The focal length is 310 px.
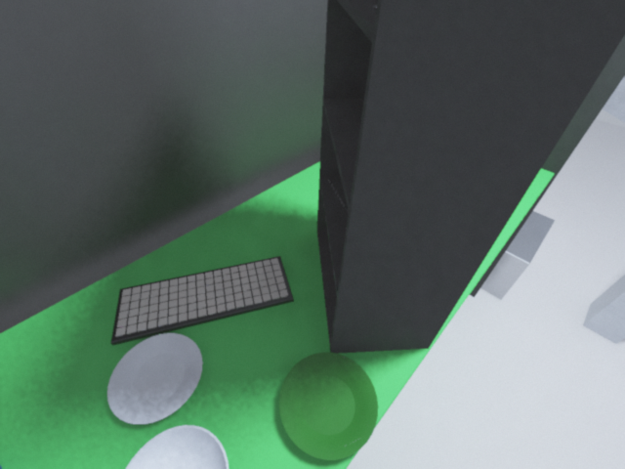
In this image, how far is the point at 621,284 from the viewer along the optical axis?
136.9 cm

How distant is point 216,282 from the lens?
2.242ft

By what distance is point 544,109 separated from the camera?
0.275 m

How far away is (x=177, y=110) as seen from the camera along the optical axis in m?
0.693

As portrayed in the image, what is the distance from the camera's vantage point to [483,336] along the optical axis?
1.435 meters

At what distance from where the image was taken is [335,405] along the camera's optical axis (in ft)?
1.710

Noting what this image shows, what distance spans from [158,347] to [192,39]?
24.61 inches

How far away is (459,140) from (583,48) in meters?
0.106

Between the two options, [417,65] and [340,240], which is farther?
[340,240]

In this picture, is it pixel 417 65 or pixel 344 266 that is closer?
pixel 417 65

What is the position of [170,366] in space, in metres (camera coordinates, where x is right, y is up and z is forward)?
(-0.260, -0.242, 0.561)

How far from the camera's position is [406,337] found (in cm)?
56.4

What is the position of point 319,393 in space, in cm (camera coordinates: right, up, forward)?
(1.3, -27.6, 53.5)

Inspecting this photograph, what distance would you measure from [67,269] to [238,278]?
1.258 ft

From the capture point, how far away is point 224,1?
25.59 inches

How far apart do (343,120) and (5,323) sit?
0.811 metres

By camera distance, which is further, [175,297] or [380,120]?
[175,297]

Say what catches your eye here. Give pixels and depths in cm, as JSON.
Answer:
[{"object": "plate", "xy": [328, 405], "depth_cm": 52.1}, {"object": "keyboard", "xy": [199, 299], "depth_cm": 65.1}]
